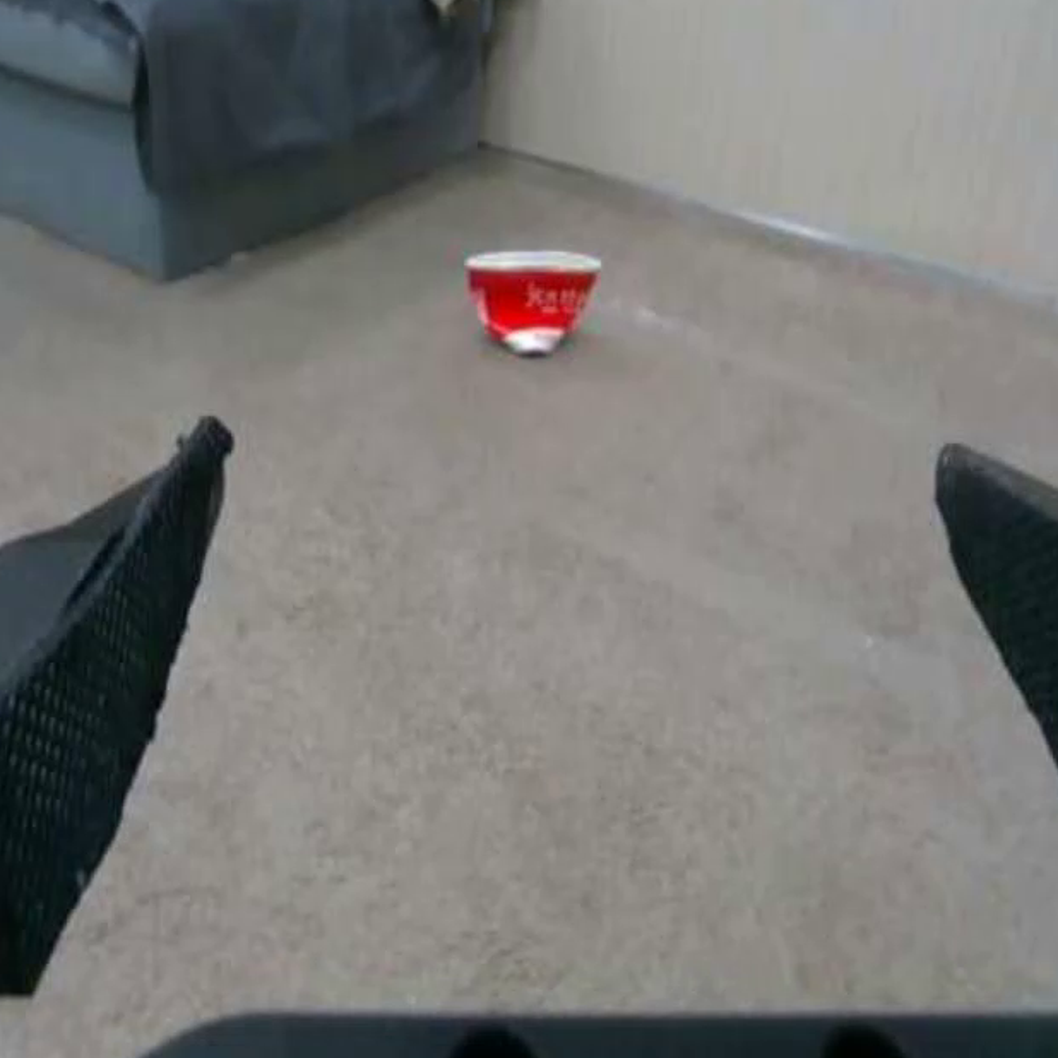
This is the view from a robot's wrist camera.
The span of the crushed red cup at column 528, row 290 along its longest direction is 13.2 centimeters.
